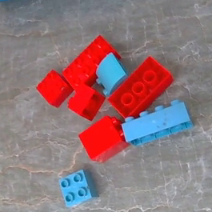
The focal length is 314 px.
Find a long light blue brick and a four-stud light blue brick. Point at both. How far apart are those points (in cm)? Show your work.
Long light blue brick: at (158, 122), depth ≈ 29.7 cm
Four-stud light blue brick: at (76, 188), depth ≈ 33.5 cm
Difference in the image plane ≈ 10.5 cm
Depth difference = 33.5 − 29.7 = 3.8 cm
Distance = √(difference in the image plane² + depth difference²) = √(10.5² + 3.8²) = 11.2 cm
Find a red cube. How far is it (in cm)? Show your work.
Pixel: (103, 138)
Opposite edges: (86, 150), (121, 128)
Size in the image = √((121 − 86)² + (150 − 128)²) = 41 px
Actual size ≈ 4.3 cm
Depth = focal length × actual size / size in the image = 314 × 4.3 / 41 = 32.9 cm
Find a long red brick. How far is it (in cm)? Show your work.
Pixel: (142, 86)
Opposite edges: (118, 112), (163, 66)
Size in the image = √((163 − 118)² + (112 − 66)²) = 64 px
Actual size ≈ 6.5 cm
Depth = focal length × actual size / size in the image = 314 × 6.5 / 64 = 31.9 cm
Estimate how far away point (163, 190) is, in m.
0.314
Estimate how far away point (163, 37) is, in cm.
34.3
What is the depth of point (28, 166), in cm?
38.9
